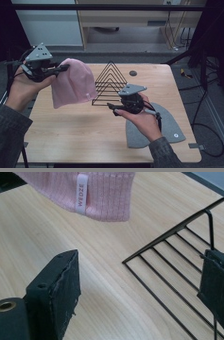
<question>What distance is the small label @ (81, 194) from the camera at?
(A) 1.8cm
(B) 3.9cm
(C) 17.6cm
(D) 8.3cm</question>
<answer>(C)</answer>
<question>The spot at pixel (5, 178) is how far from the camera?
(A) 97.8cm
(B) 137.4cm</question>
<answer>(B)</answer>
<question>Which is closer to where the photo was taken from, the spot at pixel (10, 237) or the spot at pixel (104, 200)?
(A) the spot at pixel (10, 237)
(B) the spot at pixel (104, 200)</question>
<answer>(B)</answer>
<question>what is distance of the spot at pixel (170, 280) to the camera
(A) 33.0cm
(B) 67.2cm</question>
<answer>(A)</answer>
